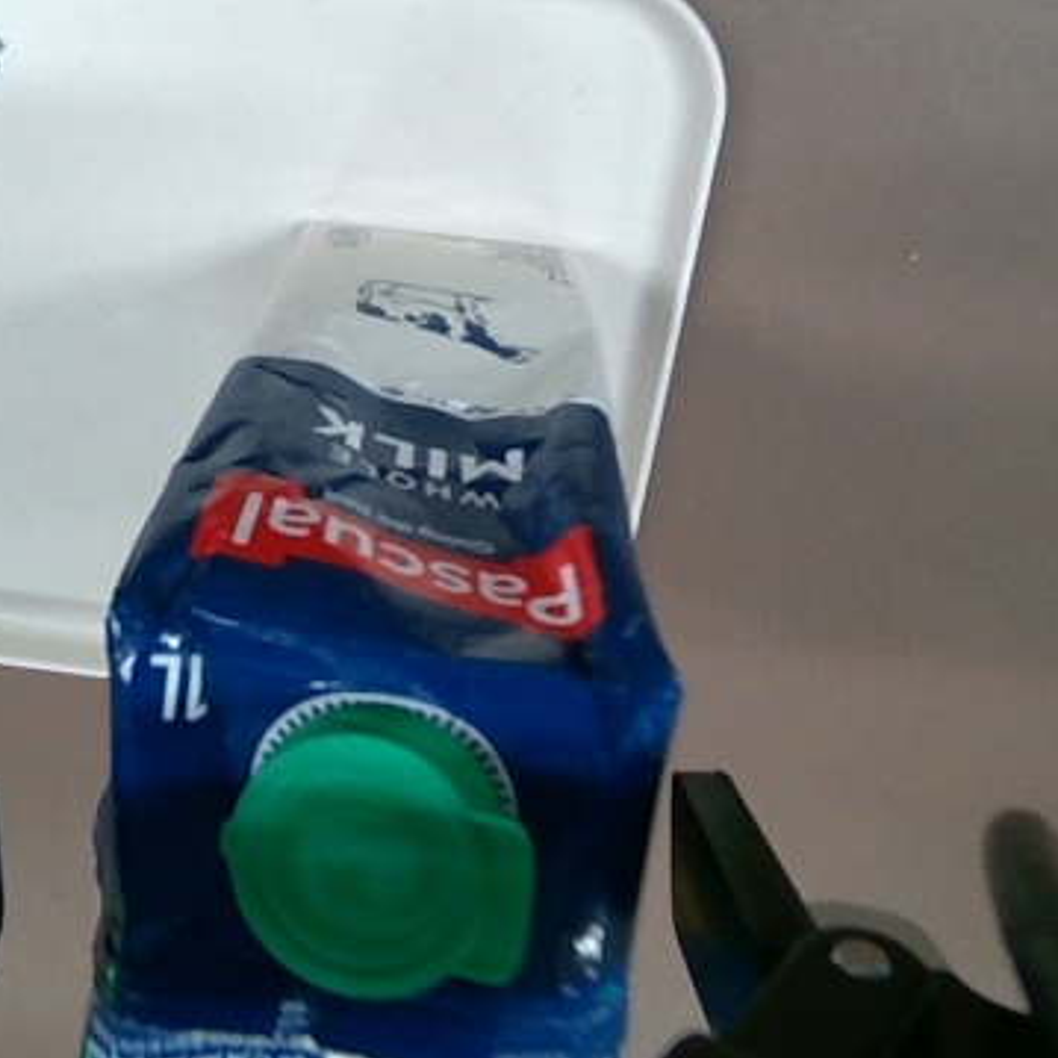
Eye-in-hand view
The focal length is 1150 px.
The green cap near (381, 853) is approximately 1.4 in in width.
